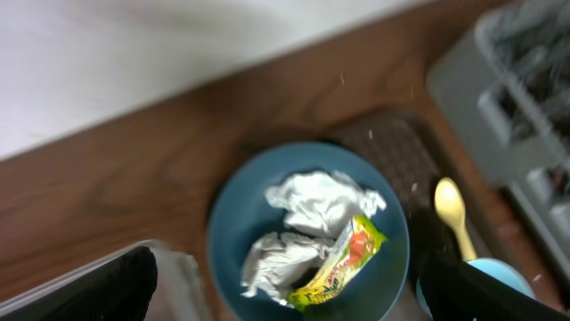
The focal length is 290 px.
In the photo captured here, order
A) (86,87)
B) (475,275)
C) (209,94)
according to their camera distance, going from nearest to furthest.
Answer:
(475,275)
(86,87)
(209,94)

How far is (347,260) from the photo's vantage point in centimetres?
29.7

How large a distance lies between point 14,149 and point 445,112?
55.2 cm

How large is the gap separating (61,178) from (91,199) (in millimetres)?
50

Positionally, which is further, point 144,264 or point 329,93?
point 329,93

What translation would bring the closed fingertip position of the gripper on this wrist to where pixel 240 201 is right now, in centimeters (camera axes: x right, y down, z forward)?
(-5.1, 1.2, 23.0)

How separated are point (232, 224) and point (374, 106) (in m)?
0.239

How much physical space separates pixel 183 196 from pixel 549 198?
15.95 inches

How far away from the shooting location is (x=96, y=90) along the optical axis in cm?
32.5

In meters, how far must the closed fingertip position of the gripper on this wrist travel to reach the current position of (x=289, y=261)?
0.207

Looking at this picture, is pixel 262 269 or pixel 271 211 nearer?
pixel 262 269

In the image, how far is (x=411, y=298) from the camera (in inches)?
12.74

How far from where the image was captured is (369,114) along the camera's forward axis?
386mm

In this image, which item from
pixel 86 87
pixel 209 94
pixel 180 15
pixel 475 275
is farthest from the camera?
pixel 209 94

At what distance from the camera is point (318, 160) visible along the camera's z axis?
334 millimetres

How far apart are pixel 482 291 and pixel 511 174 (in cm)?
32.9

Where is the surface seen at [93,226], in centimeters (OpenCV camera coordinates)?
(-23.2, 7.9, 34.4)

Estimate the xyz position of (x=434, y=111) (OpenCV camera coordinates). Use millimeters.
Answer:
(198, -66, 387)

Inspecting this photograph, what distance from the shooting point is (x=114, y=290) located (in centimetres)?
7.4

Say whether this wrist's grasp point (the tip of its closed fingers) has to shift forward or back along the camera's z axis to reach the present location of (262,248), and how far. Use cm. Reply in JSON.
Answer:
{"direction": "forward", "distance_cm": 20.7}

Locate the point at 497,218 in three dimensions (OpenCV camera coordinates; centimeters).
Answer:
(25.5, 7.0, 34.8)

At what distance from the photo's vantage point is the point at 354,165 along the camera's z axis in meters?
0.322

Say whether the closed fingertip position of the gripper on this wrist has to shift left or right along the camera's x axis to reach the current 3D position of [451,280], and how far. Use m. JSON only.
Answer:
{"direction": "right", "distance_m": 0.047}

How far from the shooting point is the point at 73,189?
14.03 inches

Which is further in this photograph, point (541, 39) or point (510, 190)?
point (541, 39)

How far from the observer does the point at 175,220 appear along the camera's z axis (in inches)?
13.66

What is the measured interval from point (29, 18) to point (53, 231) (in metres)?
0.241
